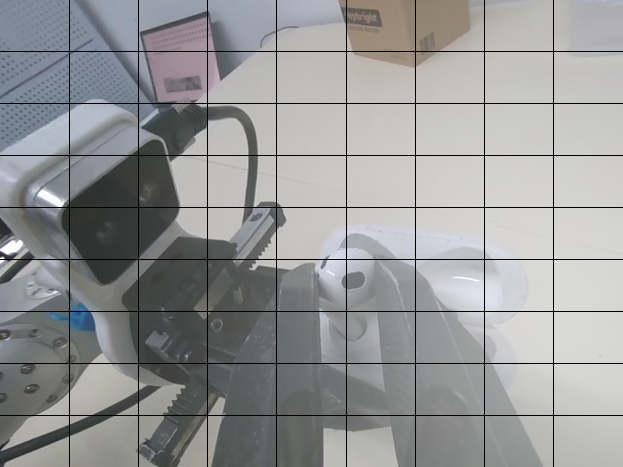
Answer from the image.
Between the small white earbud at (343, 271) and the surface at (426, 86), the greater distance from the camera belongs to the surface at (426, 86).
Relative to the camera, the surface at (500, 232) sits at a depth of 0.282 metres.
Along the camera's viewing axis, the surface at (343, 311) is 0.098 metres out.
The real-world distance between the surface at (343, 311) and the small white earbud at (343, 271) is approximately 0.012 metres.
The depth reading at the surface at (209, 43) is 0.880 metres.
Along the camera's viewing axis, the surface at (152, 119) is 0.141 metres out.
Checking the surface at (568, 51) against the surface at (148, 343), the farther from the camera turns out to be the surface at (568, 51).
